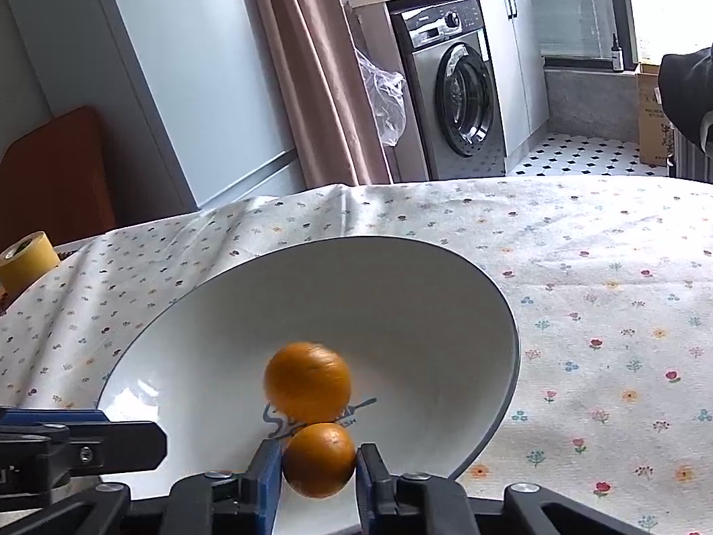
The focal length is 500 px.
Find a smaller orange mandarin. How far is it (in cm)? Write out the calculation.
Position in the image: (320, 459)
Edges: (319, 423), (319, 498)
Span in the image = 498 - 423 = 75 px
True span ≈ 2.1 cm
Distance = focal length · true span / span in the image = 500 · 2.1 / 75 = 14.0 cm
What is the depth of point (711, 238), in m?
0.267
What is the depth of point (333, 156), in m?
1.226
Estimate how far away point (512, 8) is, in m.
1.852
